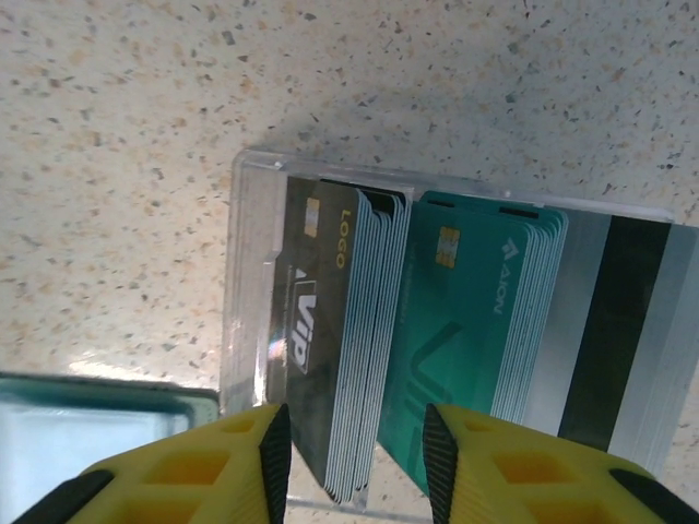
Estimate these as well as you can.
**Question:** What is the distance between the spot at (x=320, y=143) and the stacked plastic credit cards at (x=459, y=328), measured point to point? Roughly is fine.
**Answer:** I get 8 centimeters.

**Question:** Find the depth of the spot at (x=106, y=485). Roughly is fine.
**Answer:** Estimated at 6 centimeters.

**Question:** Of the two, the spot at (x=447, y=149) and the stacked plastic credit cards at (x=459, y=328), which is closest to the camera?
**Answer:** The stacked plastic credit cards at (x=459, y=328) is closer.

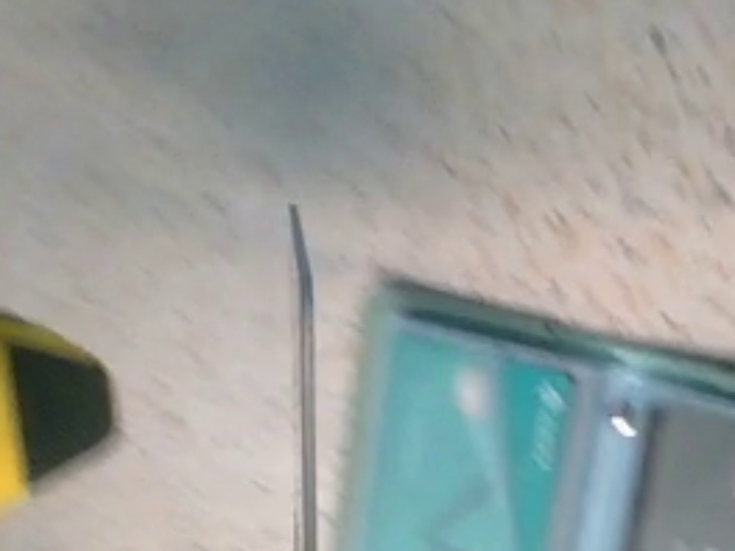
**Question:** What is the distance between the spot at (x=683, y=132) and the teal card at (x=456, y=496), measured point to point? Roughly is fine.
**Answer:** I get 10 centimeters.

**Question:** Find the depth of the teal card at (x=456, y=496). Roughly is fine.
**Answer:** Estimated at 27 centimeters.

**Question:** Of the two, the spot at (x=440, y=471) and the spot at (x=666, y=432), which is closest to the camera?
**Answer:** The spot at (x=666, y=432) is closer.

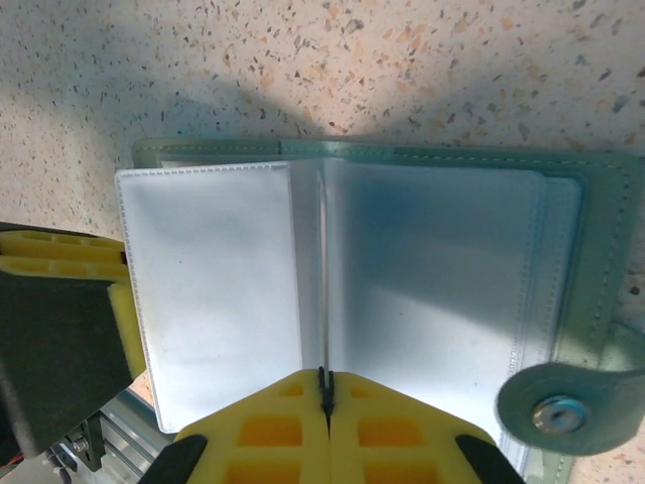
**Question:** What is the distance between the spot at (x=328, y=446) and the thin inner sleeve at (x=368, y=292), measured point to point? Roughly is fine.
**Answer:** I get 7 centimeters.

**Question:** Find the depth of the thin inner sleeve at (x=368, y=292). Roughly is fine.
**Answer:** Estimated at 13 centimeters.

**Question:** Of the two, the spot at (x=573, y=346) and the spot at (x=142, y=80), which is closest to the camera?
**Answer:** The spot at (x=573, y=346) is closer.

